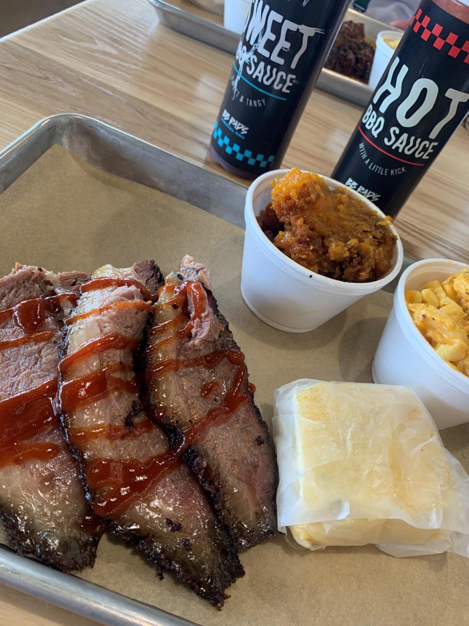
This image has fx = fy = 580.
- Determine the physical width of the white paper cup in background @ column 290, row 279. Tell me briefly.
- Around 7.7 cm, I'd say.
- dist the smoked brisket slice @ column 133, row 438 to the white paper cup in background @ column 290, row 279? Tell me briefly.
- Roughly 10.3 cm in a straight line.
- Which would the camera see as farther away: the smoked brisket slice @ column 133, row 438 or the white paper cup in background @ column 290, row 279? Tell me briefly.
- the white paper cup in background
